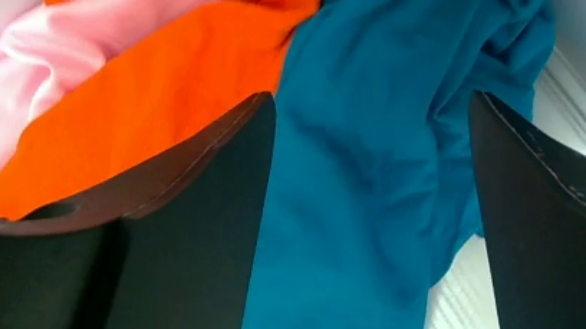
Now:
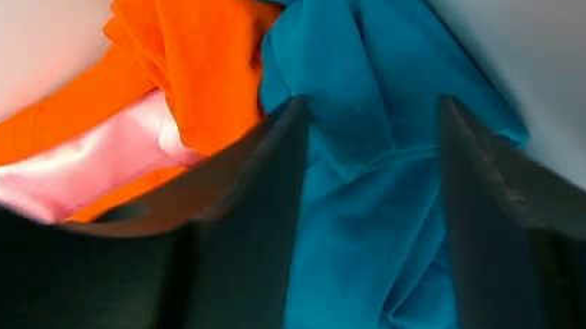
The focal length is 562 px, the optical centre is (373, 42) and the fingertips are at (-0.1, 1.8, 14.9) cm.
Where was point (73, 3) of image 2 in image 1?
out of view
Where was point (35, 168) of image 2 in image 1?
[85, 8]
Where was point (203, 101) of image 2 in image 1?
out of view
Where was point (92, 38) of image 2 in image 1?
out of view
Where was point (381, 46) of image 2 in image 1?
out of view
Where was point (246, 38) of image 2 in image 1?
out of view
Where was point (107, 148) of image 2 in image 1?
out of view
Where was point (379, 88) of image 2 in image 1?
out of view
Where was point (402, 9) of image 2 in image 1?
out of view
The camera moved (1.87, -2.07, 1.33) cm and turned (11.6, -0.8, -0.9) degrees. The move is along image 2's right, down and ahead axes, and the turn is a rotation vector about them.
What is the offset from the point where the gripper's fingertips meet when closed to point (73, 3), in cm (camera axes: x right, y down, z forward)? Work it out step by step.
Same point in image 1: out of view, so can't triangulate
Estimated depth ≈ 22.5 cm
Right of the camera = (x - centre x) × depth / focal length = (73 - 373) × 22.5 / 562 = -12.0 cm
Down from the camera = (y - centre y) × depth / focal length = (3 - 42) × 22.5 / 562 = -1.6 cm
From the fingertips = (right, down, depth) - fingertips = (-12.0, -1.6, 22.5) - (-0.1, 1.8, 14.9) = (-11.9, -3.4, 7.6) cm
Would closing now pinch that exact spot? no
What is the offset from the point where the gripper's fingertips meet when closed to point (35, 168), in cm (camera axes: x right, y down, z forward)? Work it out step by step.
Same point in image 1: (85, 8)
Lens distortion: small
Without the rotation = (85, 8) rotated by (-11.6, 0.8, 0.9) degrees = (92, 118)
Parallax in x = 92 - 35 = 57 px
Pixels from centre = 92 - 373 = -281 px
Depth = (focal length × move right - pixels from centre × move ahead) / parallax = (562 × 1.87 - (-281) × 1.33) / 57 = (1050.94 - (-373.73)) / 57 = 1424.67 / 57 = 25.0 cm
Right of the camera ≈ -15.3 cm
Down from the camera ≈ 5.7 cm
From the fingertips = (right, down, depth) - fingertips = (-15.3, 5.7, 25.0) - (-0.1, 1.8, 14.9) = (-15.2, 3.9, 10.1) cm
Would closing now pinch that exact spot? no
